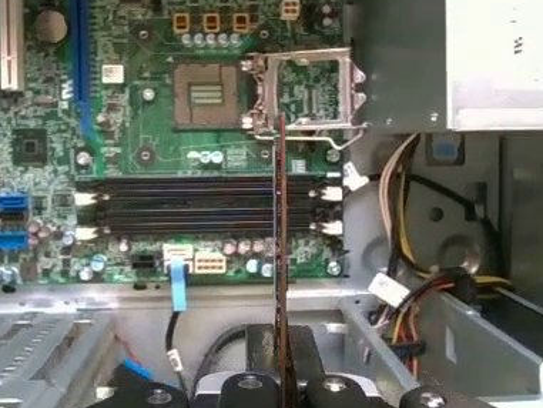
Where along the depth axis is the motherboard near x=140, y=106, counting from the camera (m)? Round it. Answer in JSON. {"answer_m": 0.35}
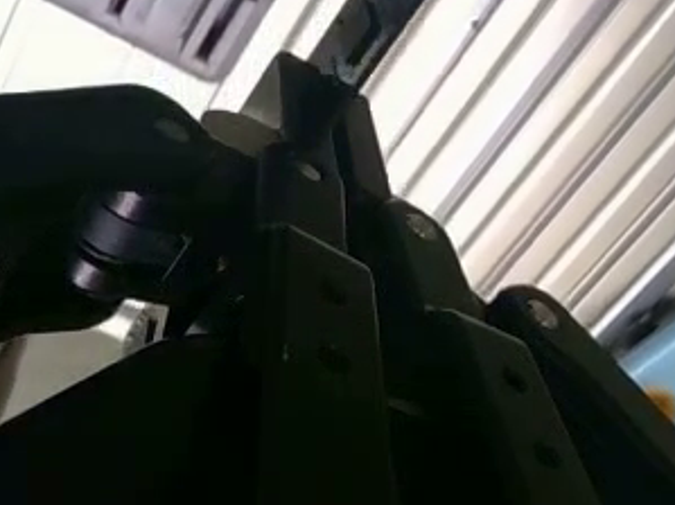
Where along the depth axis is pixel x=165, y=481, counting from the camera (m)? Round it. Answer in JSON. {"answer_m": 0.07}
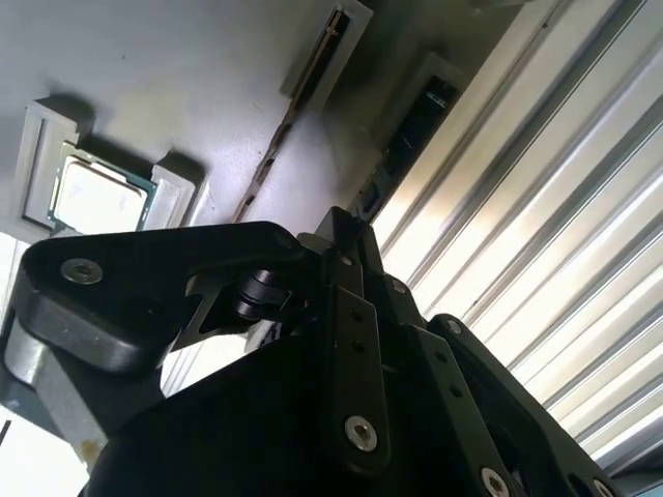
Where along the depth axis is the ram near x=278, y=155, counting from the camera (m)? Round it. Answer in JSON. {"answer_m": 0.17}
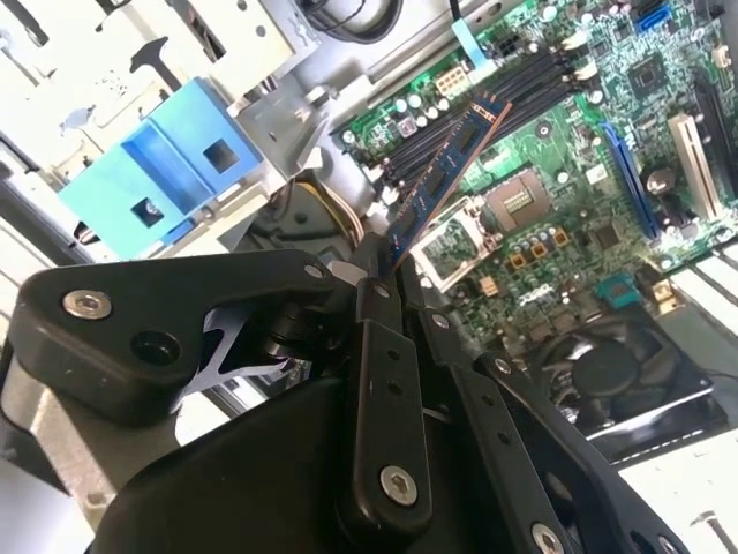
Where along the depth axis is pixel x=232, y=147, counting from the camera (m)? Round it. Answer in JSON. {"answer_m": 0.18}
